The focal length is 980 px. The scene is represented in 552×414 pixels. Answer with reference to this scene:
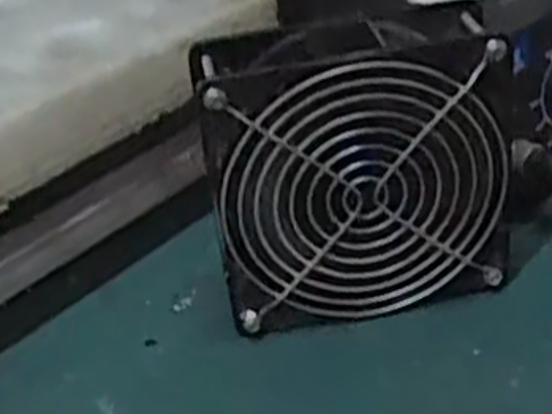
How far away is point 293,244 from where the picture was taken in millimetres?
387

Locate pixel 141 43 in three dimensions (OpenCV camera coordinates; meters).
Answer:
(-0.059, -0.072, 0.429)

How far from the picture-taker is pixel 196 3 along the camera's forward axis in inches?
17.82

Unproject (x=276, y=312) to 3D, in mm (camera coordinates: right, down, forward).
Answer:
(0, 43, 404)

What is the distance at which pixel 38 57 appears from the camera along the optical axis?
0.41 m

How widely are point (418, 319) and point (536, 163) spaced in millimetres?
90

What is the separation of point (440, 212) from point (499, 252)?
39 millimetres

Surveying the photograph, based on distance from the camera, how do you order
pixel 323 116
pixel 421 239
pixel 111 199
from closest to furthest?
pixel 323 116 < pixel 421 239 < pixel 111 199

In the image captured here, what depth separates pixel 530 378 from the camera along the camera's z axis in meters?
0.37

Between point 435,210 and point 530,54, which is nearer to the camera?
point 435,210

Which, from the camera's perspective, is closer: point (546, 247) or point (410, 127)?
point (410, 127)

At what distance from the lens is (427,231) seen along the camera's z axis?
39.3 cm

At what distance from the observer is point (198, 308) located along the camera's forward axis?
427 millimetres

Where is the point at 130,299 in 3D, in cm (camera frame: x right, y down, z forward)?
(-6.5, 4.2, 44.0)

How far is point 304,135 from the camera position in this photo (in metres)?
0.36

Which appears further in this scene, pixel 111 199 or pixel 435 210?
pixel 111 199

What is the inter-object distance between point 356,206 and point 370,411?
0.259ft

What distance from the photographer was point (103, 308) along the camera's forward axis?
439mm

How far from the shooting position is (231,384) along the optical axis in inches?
15.19

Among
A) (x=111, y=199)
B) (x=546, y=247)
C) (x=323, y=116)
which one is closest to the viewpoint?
(x=323, y=116)

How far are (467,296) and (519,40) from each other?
0.11 m

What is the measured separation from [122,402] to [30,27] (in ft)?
0.57

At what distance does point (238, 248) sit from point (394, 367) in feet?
0.25
